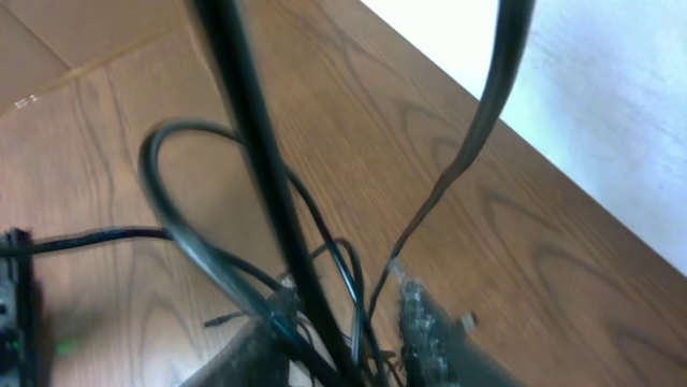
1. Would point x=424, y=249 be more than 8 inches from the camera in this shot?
yes
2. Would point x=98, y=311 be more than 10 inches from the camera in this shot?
yes
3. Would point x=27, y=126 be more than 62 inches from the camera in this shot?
no
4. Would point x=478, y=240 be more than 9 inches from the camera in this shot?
yes
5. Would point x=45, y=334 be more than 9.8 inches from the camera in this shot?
yes
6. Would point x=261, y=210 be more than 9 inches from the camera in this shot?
yes
